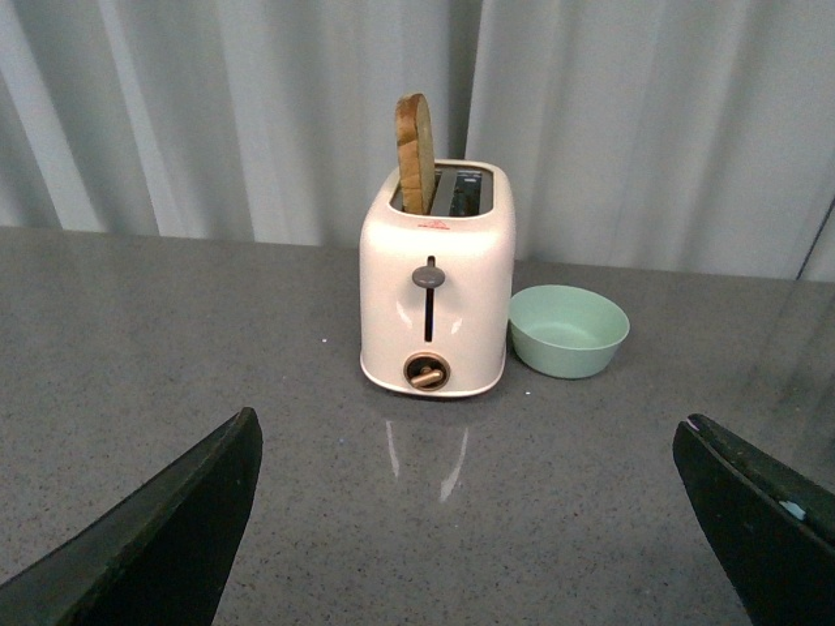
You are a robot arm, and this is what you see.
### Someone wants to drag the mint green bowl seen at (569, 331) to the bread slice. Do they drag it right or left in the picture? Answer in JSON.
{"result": "left"}

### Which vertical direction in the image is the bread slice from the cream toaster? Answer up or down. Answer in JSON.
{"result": "up"}

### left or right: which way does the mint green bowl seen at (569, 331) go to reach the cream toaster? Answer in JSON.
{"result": "left"}

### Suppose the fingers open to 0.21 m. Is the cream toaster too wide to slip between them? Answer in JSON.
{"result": false}

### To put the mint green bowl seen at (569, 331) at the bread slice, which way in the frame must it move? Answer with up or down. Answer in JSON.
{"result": "up"}

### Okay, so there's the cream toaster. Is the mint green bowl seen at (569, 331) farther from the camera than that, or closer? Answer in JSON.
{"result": "farther"}

